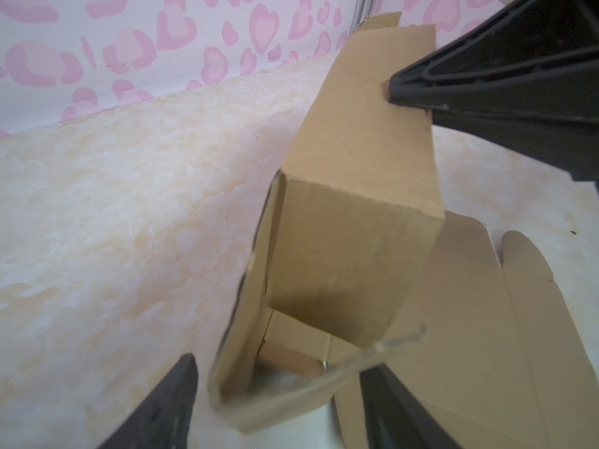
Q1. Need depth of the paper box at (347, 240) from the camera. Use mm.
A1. 80

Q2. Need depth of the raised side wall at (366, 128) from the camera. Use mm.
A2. 99

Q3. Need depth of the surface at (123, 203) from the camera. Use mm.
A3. 247

